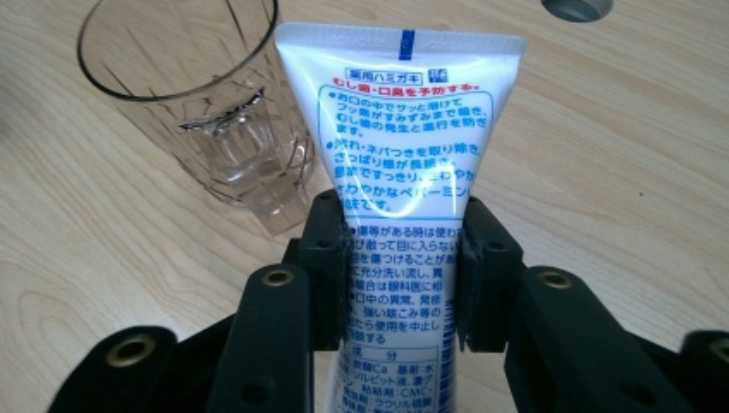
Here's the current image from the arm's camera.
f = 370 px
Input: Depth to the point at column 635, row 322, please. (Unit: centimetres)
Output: 17.7 cm
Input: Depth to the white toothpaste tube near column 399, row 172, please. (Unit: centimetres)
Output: 8.4 cm
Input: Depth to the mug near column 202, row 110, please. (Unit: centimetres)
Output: 12.9 cm
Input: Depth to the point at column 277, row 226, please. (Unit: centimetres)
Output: 21.1 cm
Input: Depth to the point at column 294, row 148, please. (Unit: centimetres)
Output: 18.4 cm
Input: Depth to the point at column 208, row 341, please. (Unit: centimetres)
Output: 6.7 cm
